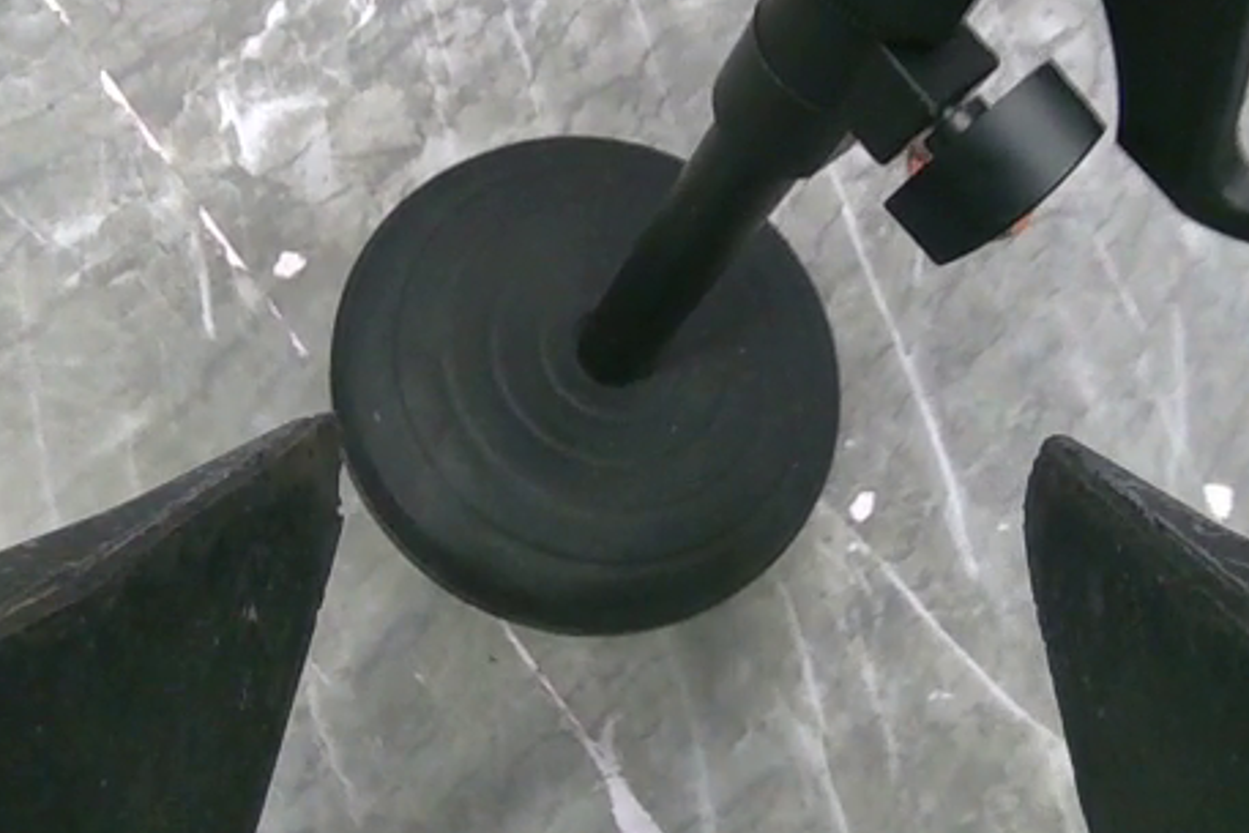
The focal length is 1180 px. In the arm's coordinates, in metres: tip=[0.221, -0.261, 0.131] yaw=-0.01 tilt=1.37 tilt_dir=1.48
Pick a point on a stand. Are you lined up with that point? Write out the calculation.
Stand: at (583, 353)
Where the gripper would land if lowered straight down: (518, 622)
Offset right in the picture: about 0.005 m
Offset up in the picture: about 0.053 m
Picture right, in the arm's axes = (cos(yaw), sin(yaw)) = (cos(-0.01), sin(-0.01)) = (1.000, -0.010)
Picture up, in the arm's axes = (-sin(yaw), cos(yaw)) = (0.010, 1.000)
Move = offset right * picture right + offset up * picture up = 0.005 * (1.000, -0.010) + 0.053 * (0.010, 1.000) = (0.006, 0.053) m
New position = tip + move = (0.221, -0.261) + (0.006, 0.053) = (0.227, -0.208) m
Length of the move = sqrt(0.006^2 + 0.053^2) = 0.053 m
Lined up (within 0.02 m)? 0.053 >= 0.02, so no
